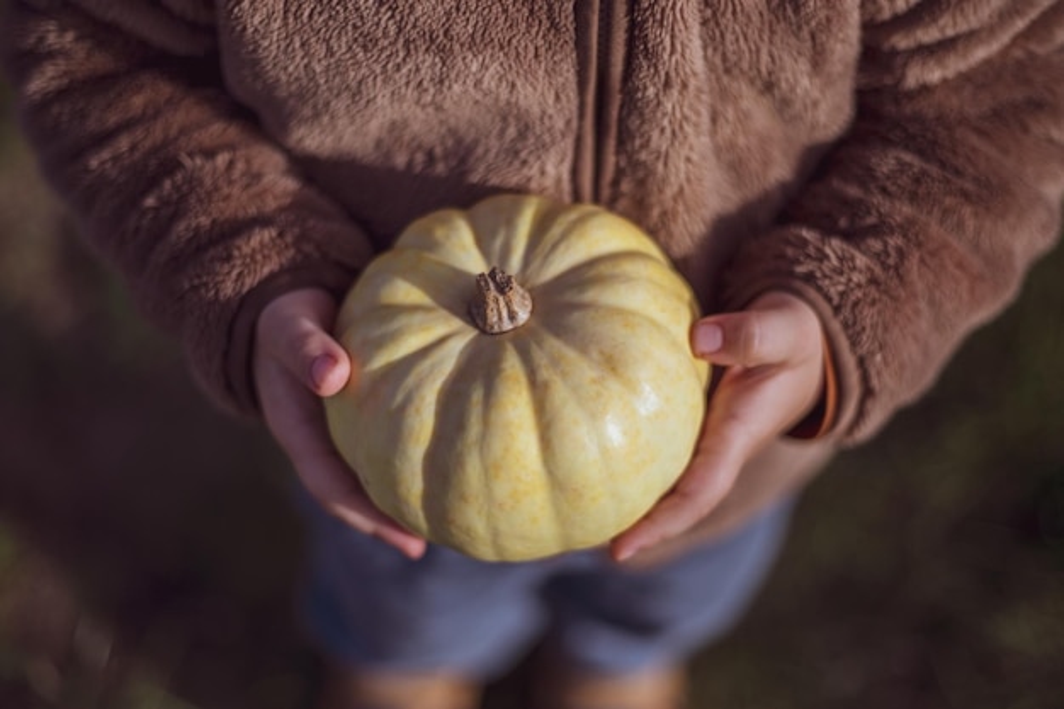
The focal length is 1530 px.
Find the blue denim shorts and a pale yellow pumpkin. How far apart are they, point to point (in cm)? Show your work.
Blue denim shorts: at (522, 601), depth ≈ 90.2 cm
Pale yellow pumpkin: at (520, 386), depth ≈ 57.2 cm
Difference in the image plane ≈ 13.3 cm
Depth difference = 90.2 - 57.2 = 33.0 cm
Straight-line distance = sqrt(difference in the image plane^2 + depth difference^2) = sqrt(13.3^2 + 33.0^2) = 35.6 cm
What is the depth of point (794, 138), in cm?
63.9
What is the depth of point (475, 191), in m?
0.640
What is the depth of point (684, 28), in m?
0.577
